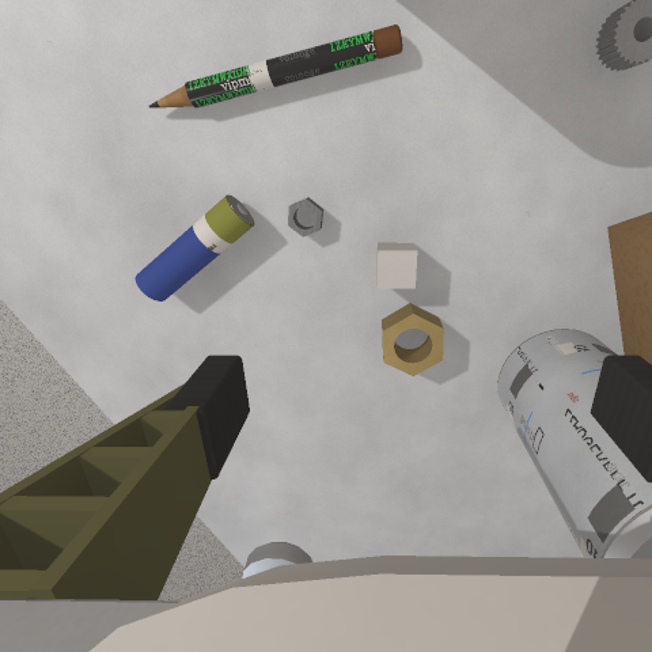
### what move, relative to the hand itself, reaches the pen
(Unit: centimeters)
Left: 4.9 cm, up: 8.2 cm, forward: 11.9 cm

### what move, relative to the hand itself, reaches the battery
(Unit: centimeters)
Left: 9.7 cm, up: 0.7 cm, forward: 10.9 cm

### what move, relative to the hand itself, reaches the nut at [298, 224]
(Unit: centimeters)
Left: 4.9 cm, up: 1.6 cm, forward: 12.3 cm

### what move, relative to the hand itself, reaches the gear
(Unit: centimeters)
Right: 10.1 cm, up: 9.5 cm, forward: 12.2 cm

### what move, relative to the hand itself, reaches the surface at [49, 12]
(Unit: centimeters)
Left: 15.1 cm, up: 10.4 cm, forward: 12.8 cm

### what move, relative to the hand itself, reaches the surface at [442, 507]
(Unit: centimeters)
Right: 3.8 cm, down: 17.9 cm, forward: 12.8 cm

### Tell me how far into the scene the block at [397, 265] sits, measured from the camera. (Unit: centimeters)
19.2 cm

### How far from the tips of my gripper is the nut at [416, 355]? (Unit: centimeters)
13.2 cm

